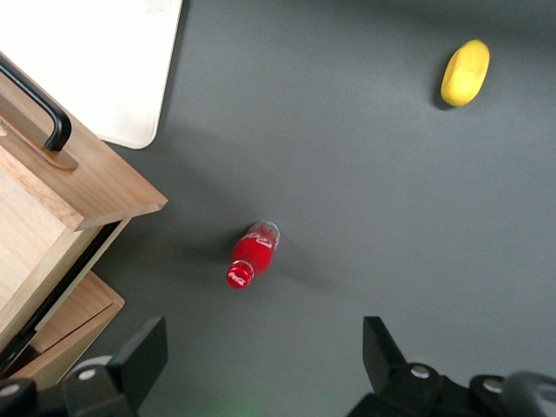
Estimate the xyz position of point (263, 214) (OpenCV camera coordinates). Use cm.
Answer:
(-3.0, 0.9, 55.5)

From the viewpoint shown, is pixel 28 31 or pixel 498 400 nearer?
pixel 498 400

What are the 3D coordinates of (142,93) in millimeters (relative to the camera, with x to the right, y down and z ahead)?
(-224, -185, 533)

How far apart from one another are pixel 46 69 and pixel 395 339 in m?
0.737

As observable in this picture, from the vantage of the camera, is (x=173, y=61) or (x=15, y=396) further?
(x=173, y=61)

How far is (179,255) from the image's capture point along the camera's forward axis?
581 millimetres

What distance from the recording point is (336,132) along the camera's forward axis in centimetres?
52.3

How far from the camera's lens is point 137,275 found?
1.950 ft

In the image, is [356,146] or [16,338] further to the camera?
[356,146]

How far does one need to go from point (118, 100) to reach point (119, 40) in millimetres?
92

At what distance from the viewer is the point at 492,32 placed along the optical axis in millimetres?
482

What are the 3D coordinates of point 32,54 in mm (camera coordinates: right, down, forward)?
(-403, -250, 536)

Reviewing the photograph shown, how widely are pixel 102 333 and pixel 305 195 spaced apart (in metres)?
0.461

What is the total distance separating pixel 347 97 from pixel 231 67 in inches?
7.27

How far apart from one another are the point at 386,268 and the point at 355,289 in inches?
2.43

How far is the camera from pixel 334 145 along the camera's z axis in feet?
1.726

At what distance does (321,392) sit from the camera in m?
0.606

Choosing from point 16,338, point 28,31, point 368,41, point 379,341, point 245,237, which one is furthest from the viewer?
point 28,31

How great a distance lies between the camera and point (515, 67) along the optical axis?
48.7cm

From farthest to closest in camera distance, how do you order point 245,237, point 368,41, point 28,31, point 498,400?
point 28,31 → point 368,41 → point 245,237 → point 498,400

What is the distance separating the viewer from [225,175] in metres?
0.549

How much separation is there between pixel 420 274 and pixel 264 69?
0.414 m

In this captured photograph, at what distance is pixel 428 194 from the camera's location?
52.8cm
